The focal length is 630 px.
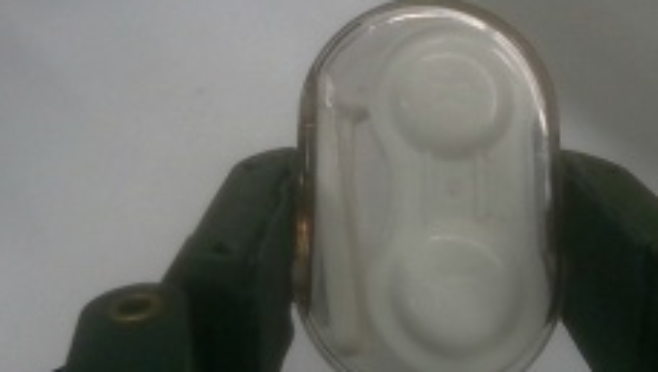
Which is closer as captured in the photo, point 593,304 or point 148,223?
point 593,304

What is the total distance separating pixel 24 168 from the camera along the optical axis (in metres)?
0.202

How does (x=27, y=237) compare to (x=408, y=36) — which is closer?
(x=408, y=36)

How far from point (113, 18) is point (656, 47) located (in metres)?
0.186

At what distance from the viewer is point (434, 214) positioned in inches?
3.11

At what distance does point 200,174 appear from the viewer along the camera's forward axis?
194 mm

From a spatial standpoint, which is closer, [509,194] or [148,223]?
[509,194]

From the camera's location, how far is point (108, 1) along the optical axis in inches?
9.00

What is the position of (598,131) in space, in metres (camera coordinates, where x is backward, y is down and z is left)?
(-0.186, -0.017, -0.082)

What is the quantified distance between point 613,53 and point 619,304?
152 millimetres

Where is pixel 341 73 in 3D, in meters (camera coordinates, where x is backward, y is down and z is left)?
(-0.086, -0.016, -0.002)

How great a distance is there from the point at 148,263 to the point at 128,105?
0.056m

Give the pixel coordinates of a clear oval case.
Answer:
[425, 200]

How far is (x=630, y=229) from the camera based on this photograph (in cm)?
6.8

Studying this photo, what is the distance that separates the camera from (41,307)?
182mm

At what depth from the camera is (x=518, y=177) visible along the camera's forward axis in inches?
3.16

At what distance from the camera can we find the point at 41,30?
22.5cm
